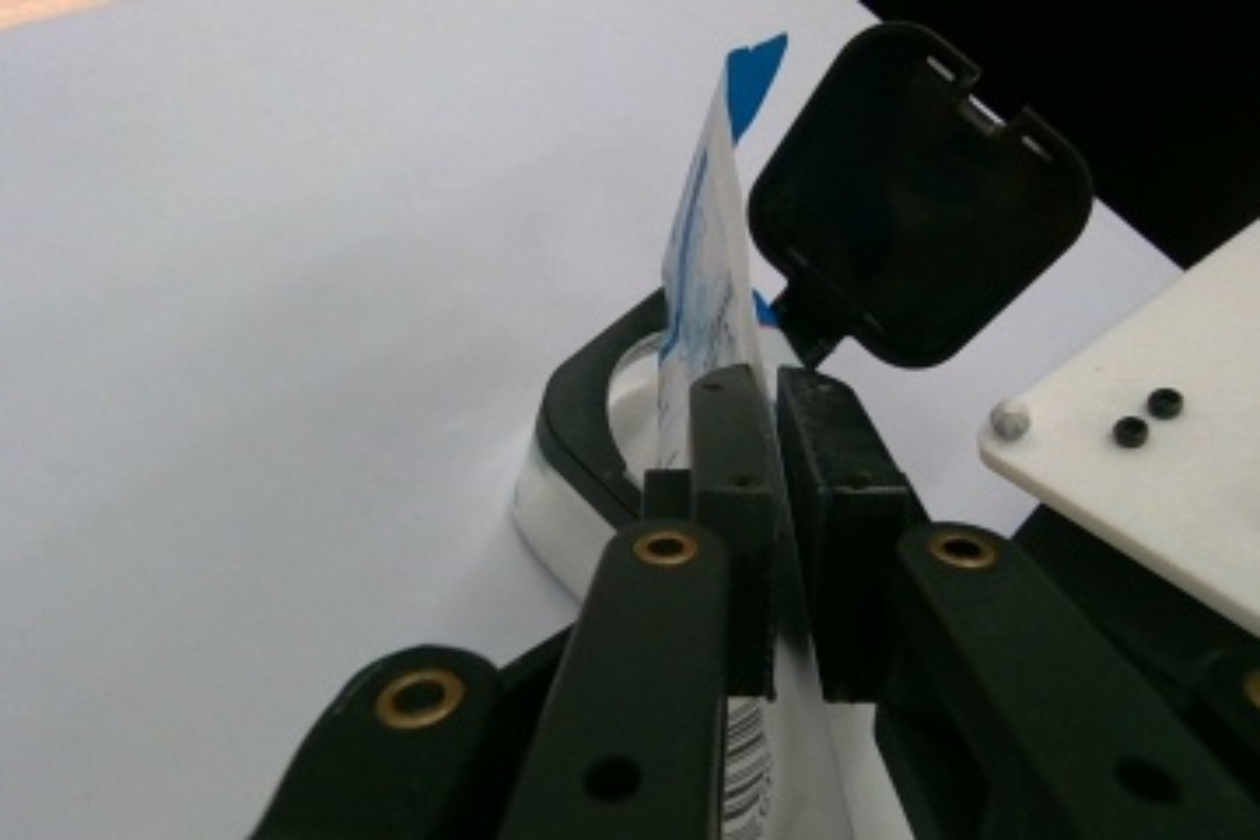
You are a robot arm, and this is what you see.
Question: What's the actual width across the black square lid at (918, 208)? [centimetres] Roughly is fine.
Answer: 7cm

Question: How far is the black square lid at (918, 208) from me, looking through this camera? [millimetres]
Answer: 195mm

